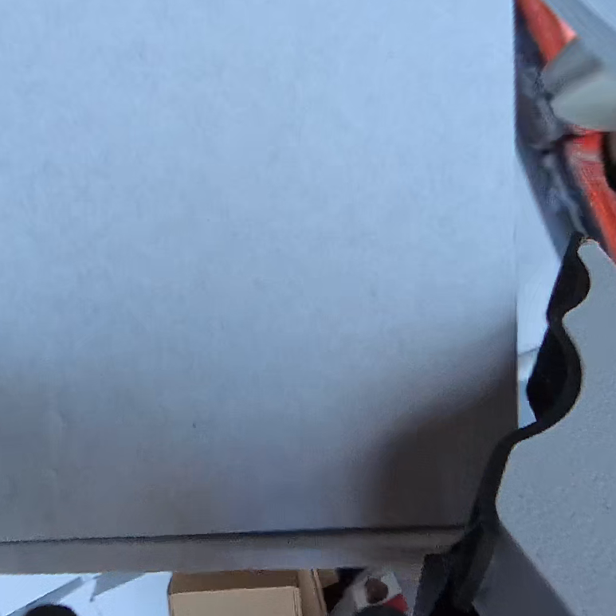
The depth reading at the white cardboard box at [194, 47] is 3.9 inches.
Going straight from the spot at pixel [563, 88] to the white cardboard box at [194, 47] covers 4.5 inches.
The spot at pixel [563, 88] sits 6.9 inches from the camera.
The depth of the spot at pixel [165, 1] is 3.9 inches.
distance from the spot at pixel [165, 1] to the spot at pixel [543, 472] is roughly 3.4 inches
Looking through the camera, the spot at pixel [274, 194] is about 4.1 inches away.
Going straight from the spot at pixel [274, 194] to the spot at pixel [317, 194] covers 0.3 inches.
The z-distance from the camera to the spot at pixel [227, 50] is 3.9 inches.
